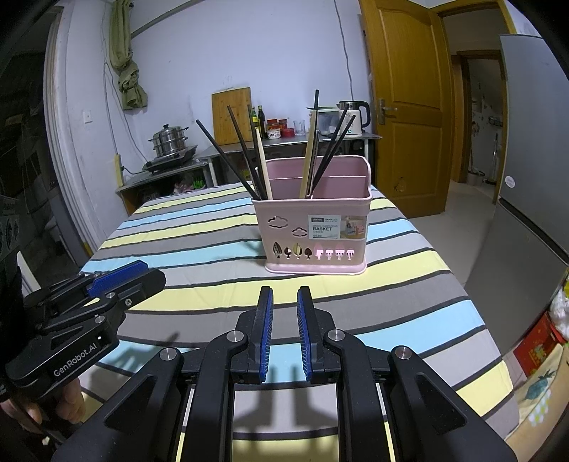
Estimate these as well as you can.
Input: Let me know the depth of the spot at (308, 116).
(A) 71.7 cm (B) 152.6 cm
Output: B
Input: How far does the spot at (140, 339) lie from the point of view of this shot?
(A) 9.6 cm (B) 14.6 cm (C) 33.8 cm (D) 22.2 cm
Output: D
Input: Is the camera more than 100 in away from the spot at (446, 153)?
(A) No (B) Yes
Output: A
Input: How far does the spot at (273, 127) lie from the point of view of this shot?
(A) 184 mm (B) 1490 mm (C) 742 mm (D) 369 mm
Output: B
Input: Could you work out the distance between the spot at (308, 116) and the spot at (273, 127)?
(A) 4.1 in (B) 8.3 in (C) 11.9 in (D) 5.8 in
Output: C
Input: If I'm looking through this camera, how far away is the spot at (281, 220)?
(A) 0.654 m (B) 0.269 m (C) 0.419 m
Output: B
